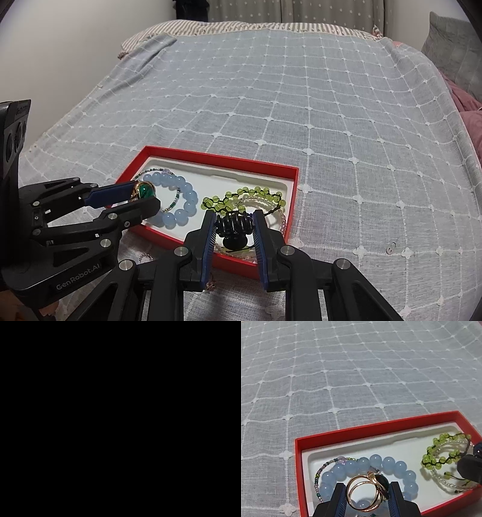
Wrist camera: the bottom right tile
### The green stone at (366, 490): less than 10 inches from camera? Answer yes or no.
yes

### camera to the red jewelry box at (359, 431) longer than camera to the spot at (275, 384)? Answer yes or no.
no

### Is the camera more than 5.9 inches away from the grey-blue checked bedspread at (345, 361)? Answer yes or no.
yes

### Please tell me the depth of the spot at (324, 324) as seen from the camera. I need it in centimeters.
45.5

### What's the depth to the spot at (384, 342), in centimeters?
42.6

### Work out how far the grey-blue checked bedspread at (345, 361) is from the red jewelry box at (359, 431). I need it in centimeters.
23.5

